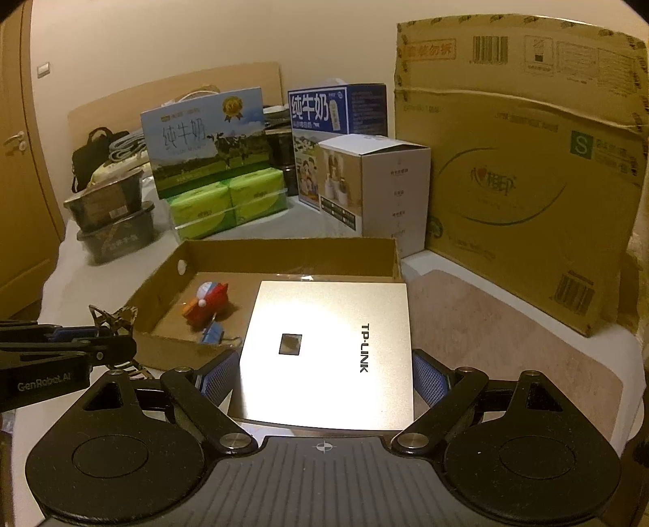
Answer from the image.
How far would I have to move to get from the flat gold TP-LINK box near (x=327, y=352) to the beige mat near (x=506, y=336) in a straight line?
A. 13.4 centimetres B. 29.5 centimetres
B. 29.5 centimetres
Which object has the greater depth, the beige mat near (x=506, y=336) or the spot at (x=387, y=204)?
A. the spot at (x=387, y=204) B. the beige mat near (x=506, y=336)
A. the spot at (x=387, y=204)
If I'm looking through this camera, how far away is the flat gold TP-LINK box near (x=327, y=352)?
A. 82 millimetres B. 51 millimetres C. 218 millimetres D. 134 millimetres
D. 134 millimetres
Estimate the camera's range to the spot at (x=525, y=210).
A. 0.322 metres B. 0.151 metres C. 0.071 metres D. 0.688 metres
A. 0.322 metres
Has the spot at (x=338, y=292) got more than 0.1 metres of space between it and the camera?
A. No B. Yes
B. Yes
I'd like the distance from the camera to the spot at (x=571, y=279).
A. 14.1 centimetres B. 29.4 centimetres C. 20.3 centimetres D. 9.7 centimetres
B. 29.4 centimetres
